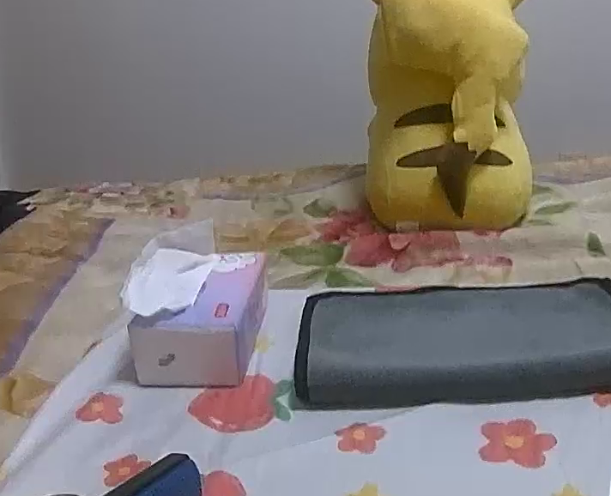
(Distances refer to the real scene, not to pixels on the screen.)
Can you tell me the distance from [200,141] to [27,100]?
0.595 m

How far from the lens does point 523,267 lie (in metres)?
0.720

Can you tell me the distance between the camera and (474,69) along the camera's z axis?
2.492 ft

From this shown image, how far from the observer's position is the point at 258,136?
1862mm

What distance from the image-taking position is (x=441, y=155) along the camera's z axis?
79.8 centimetres

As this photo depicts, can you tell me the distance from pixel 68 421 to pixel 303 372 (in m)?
0.187

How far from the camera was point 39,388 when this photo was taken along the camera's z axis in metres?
0.542

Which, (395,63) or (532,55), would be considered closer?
(395,63)

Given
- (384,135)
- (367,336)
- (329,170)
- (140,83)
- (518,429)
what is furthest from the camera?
(140,83)

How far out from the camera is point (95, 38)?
5.854ft

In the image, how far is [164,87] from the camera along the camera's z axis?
183.0 centimetres

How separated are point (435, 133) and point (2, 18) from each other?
1.597 metres

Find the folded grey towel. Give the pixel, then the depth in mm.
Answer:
(474, 341), 510 mm

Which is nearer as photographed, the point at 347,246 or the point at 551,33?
the point at 347,246

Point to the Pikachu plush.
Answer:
[449,97]

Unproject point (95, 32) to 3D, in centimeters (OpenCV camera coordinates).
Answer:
(-64.5, -65.0, 177.8)

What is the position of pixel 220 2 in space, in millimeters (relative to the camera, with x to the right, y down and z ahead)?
(-262, -703, 1733)

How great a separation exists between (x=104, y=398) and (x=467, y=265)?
1.450ft

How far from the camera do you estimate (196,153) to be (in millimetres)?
1895
